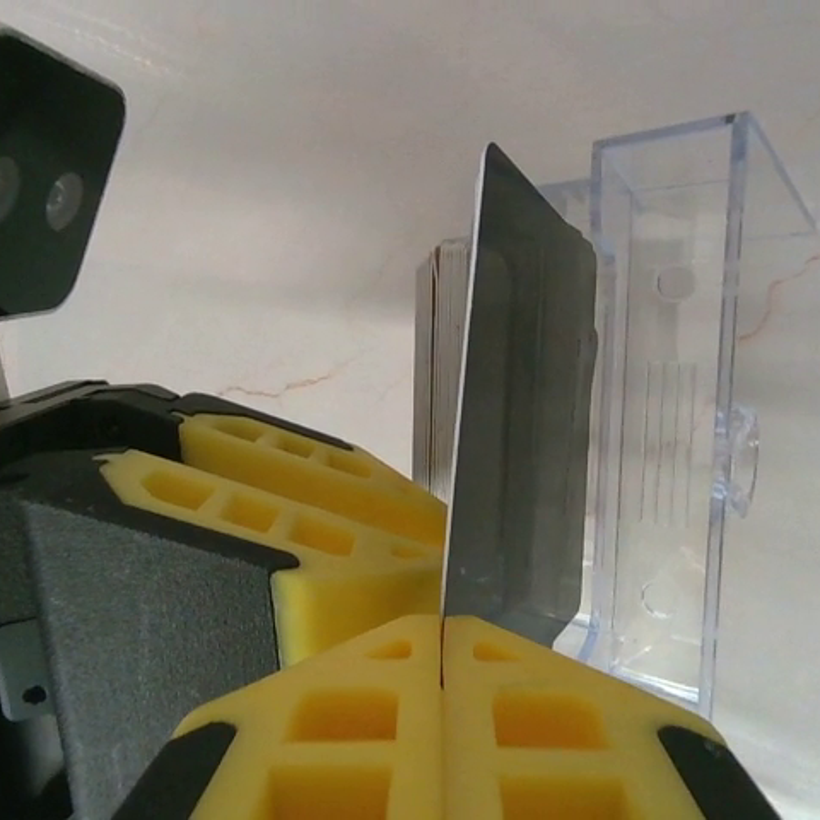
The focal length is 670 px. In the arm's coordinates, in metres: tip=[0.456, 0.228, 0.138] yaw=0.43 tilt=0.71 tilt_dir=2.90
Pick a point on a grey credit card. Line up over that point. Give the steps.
Grey credit card: at (513, 573)
Going straight down, the gripper lands at: (532, 598)
Gap right in the image ≈ -0.003 m
Gap up in the image ≈ 0.003 m
Image right, in the arm's axes = (cos(yaw), sin(yaw)) = (cos(0.43), sin(0.43)) = (0.909, 0.417)
Image up, in the arm's axes = (-sin(yaw), cos(yaw)) = (-0.417, 0.909)
Move = gap right × image right + gap up × image up = -0.003 × (0.909, 0.417) + 0.003 × (-0.417, 0.909) = (-0.004, 0.001) m
New position = tip + move = (0.456, 0.228) + (-0.004, 0.001) = (0.452, 0.229) m
Length of the move = √((-0.004)² + 0.001²) = 0.004 m
Lined up before moving (within 0.02 m)? 0.004 < 0.02, so yes
